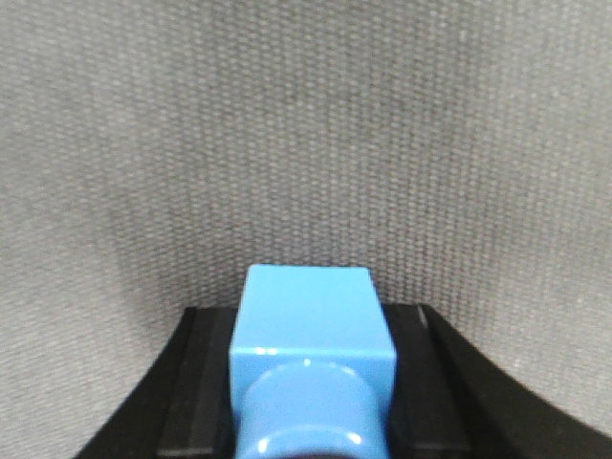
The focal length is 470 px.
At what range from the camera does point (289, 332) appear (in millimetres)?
82

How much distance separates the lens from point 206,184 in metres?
0.122

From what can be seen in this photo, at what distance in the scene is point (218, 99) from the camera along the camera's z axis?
11.5cm

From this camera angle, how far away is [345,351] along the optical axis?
78 mm

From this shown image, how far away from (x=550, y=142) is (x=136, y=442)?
110mm

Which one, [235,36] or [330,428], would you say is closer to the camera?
[330,428]

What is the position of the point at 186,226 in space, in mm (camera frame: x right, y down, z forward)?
(-31, 3, 125)

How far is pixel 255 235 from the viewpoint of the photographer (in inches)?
4.95

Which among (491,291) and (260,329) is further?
(491,291)

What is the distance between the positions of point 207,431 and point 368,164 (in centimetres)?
7.2

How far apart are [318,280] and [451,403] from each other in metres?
0.035

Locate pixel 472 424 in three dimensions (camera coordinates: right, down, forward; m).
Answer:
(0.026, 0.032, 0.073)

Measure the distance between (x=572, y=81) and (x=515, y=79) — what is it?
0.013 meters

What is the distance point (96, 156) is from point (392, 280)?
0.083 metres

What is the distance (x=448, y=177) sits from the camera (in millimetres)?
120

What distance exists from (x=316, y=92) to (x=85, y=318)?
0.090 metres

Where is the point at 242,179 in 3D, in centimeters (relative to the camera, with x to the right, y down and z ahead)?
(-1.6, -0.9, 12.1)

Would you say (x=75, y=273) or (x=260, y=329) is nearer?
(x=260, y=329)

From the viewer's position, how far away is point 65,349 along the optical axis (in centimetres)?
13.8

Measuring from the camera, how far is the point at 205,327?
9.9 cm

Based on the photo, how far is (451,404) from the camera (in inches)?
3.18
